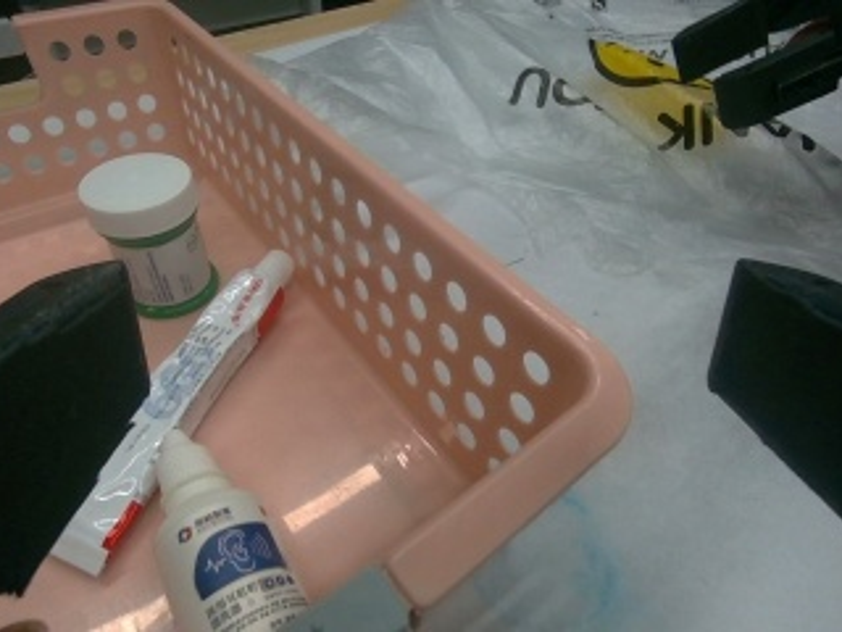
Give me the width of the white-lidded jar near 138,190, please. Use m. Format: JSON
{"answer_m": 0.032}
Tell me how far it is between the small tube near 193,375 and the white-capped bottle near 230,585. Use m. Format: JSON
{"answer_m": 0.081}
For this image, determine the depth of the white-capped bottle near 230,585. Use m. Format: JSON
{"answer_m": 0.137}
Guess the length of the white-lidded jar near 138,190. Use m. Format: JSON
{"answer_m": 0.065}
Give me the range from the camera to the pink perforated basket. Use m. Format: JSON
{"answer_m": 0.192}
